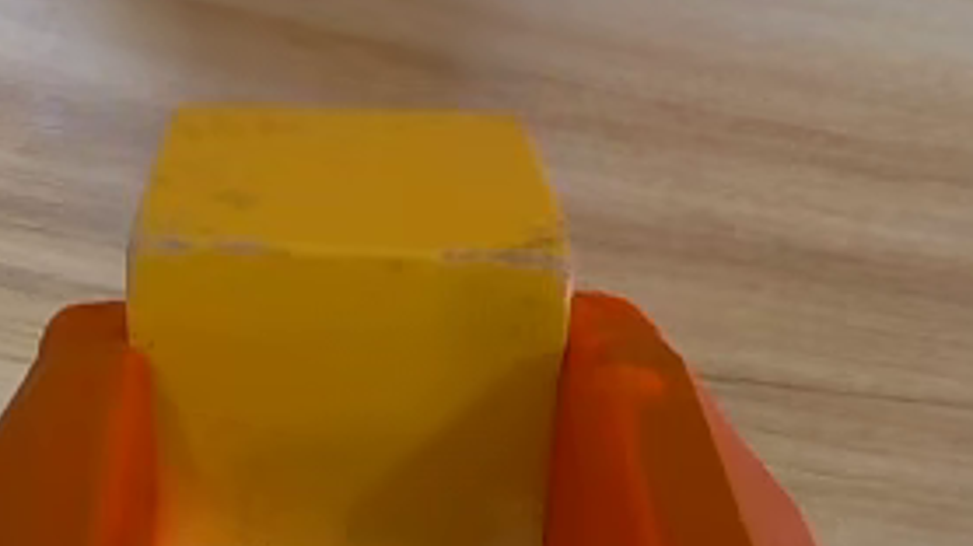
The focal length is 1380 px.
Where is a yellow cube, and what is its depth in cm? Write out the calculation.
Pixel: (348, 278)
Opposite edges: (146, 350), (559, 359)
Size in the image = √((559 − 146)² + (359 − 350)²) = 413 px
True size ≈ 3.9 cm
Depth = focal length × true size ÷ size in the image = 1380 × 3.9 ÷ 413 = 13.0 cm
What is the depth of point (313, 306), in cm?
12.7
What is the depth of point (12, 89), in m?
0.187
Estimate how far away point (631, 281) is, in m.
0.207
